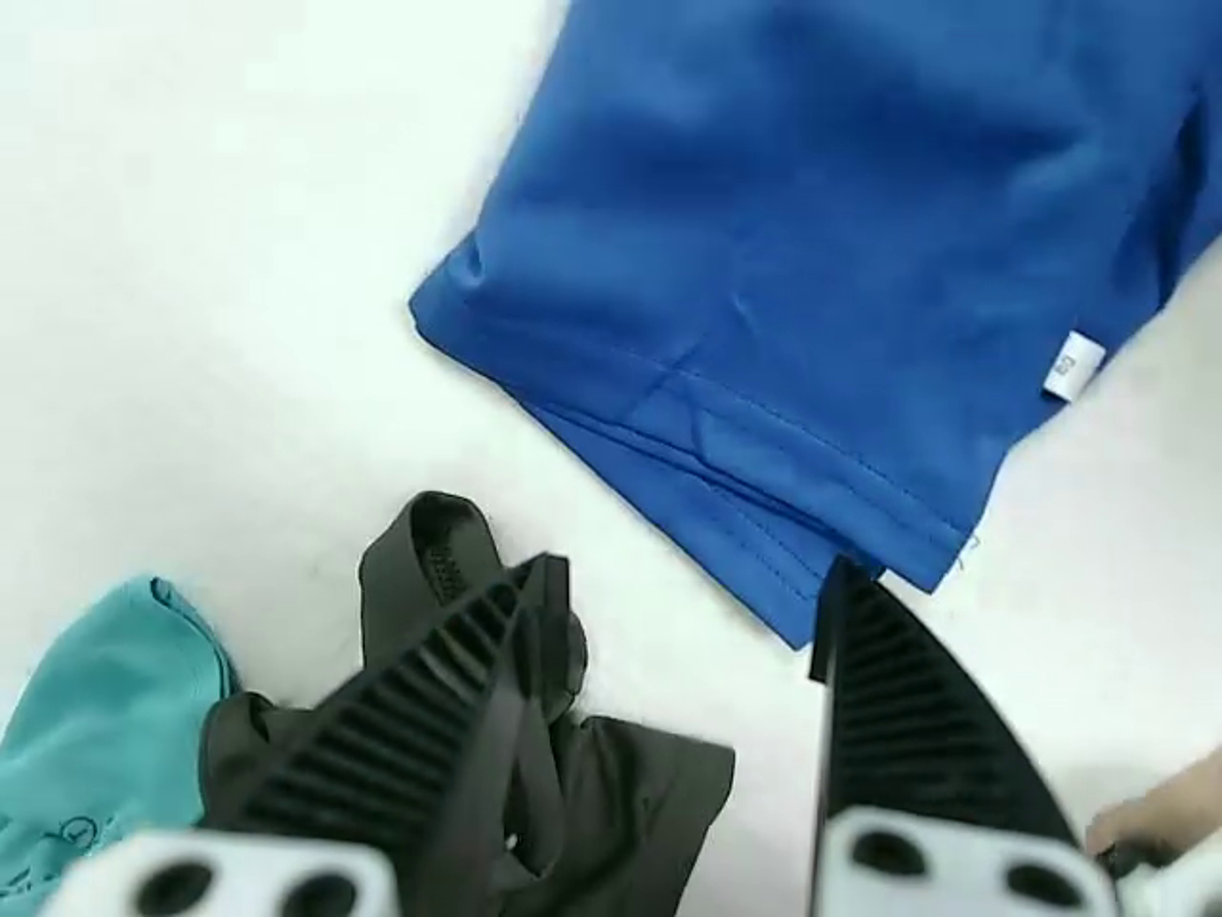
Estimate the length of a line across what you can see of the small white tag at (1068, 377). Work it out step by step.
Physical size ≈ 1.5 cm
Edges: (1058, 397), (1089, 340)
Apparent size = √((1089 − 1058)² + (397 − 340)²) = 65 px
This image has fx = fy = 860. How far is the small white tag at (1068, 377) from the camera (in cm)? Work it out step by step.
Depth = focal length × physical size / apparent size = 860 × 1.5 / 65 = 19.8 cm
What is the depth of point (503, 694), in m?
0.11
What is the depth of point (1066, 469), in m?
0.22
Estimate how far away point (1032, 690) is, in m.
0.24
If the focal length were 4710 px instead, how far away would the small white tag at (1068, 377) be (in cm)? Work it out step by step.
Depth = focal length × physical size / apparent size = 4710 × 1.5 / 65 = 108.7 cm
